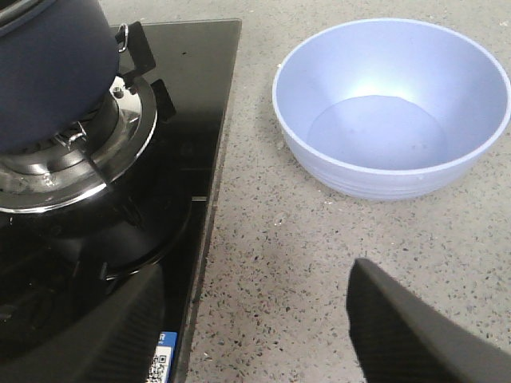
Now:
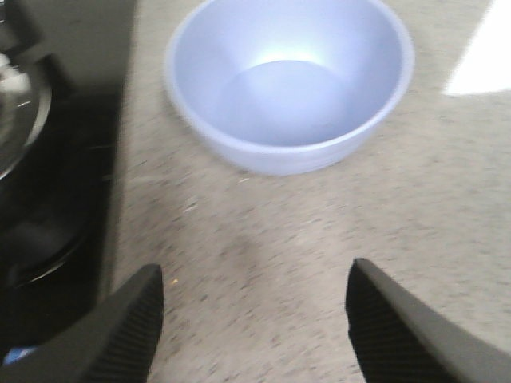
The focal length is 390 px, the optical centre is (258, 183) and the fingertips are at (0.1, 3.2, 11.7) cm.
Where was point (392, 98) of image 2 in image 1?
[492, 137]
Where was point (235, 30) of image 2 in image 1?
[333, 65]
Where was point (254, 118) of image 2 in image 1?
[343, 146]
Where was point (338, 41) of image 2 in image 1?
[433, 81]
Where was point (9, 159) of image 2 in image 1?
[123, 164]
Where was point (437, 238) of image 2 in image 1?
out of view
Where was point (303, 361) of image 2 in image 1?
out of view
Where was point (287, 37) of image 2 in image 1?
[381, 74]
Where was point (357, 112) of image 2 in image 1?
[451, 148]
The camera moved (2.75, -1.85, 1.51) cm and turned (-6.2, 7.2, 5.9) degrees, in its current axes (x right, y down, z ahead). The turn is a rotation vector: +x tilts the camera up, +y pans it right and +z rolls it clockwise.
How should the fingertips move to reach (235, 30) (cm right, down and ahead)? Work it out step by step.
In image 1: (333, 65)
Lens distortion: small
With the camera's turn undone = (333, 65) rotated by (6.2, -7.2, -5.9) degrees = (270, 14)
Shift in x = 270 - 235 = 35 px
Pixels from centre = 270 - 258 = 12 px
Depth = (focal length * move right - pixels from centre * move ahead) / shift = (390 * 2.75 - 12 * 1.51) / 35 = (1072.5 - 18.12) / 35 = 1054.38 / 35 = 30.1 cm
Right of the camera = (x - centre x) * depth / focal length = (235 - 258) * 30.1 / 390 = -1.8 cm
Down from the camera = (y - centre y) * depth / focal length = (30 - 183) * 30.1 / 390 = -11.8 cm
Offset = (right, down, depth) - fingertips = (-1.8, -11.8, 30.1) - (0.1, 3.2, 11.7) = (-1.9, -15.0, 18.4) cm
Between the fingers? no
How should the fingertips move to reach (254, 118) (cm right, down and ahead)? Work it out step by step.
In image 1: (343, 146)
Lens distortion: small
With the camera's turn undone = (343, 146) rotated by (6.2, -7.2, -5.9) degrees = (287, 98)
Shift in x = 287 - 254 = 33 px
Pixels from centre = 287 - 258 = 29 px
Depth = (focal length * move right - pixels from centre * move ahead) / shift = (390 * 2.75 - 29 * 1.51) / 33 = (1072.5 - 43.79) / 33 = 1028.71 / 33 = 31.2 cm
Right of the camera = (x - centre x) * depth / focal length = (254 - 258) * 31.2 / 390 = -0.3 cm
Down from the camera = (y - centre y) * depth / focal length = (118 - 183) * 31.2 / 390 = -5.2 cm
Offset = (right, down, depth) - fingertips = (-0.3, -5.2, 31.2) - (0.1, 3.2, 11.7) = (-0.4, -8.4, 19.5) cm
Between the fingers? no
